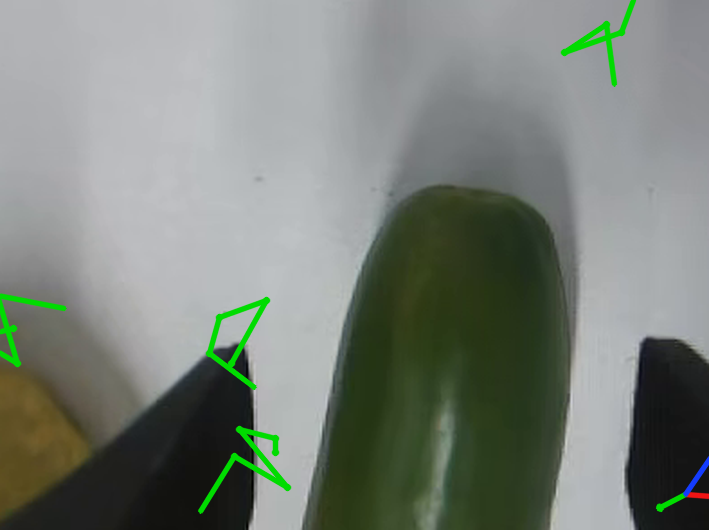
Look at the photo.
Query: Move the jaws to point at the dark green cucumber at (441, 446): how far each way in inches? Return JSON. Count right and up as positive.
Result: {"right_in": 0, "up_in": -1}
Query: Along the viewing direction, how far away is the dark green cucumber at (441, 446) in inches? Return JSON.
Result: {"estimate_in": 6}
